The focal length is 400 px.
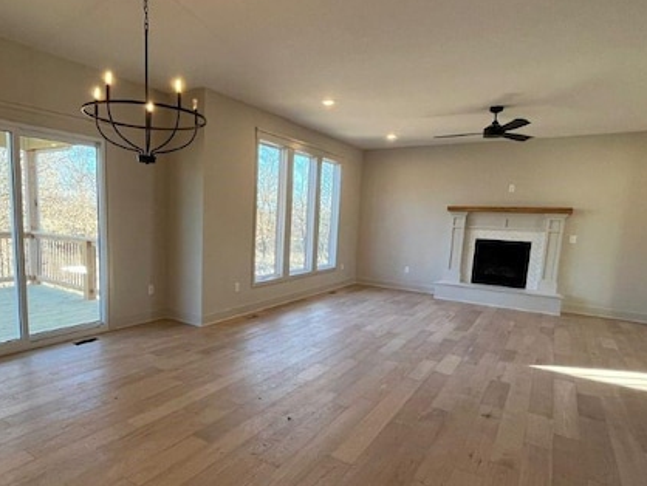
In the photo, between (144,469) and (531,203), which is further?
(531,203)

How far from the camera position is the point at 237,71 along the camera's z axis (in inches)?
156

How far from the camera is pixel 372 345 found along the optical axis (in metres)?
4.34

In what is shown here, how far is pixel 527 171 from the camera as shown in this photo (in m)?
7.11

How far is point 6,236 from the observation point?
3.37 meters

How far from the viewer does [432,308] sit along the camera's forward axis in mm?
6441

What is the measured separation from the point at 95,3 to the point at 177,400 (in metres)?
2.78

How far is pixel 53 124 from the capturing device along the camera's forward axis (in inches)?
140

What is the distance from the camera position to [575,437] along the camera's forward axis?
2765 mm

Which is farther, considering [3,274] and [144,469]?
[3,274]

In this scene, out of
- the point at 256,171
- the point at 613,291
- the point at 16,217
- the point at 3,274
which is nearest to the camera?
the point at 16,217

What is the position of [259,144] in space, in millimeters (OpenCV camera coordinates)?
(-900, -1288, 5444)

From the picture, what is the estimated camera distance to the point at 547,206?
22.8ft

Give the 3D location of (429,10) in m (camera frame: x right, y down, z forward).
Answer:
(0.65, -1.48, 2.87)

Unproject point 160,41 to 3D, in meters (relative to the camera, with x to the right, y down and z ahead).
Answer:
(-1.34, -1.62, 3.26)

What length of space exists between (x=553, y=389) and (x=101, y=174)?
4.68 meters

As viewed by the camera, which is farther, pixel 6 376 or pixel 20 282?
pixel 20 282

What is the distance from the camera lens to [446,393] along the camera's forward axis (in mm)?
3263

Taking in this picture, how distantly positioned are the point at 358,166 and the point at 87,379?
635cm

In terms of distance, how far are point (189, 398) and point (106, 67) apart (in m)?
3.25

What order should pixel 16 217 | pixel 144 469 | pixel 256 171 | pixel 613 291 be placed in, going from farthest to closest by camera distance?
1. pixel 613 291
2. pixel 256 171
3. pixel 16 217
4. pixel 144 469

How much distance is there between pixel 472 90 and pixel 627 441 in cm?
334

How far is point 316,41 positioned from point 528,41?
1555mm
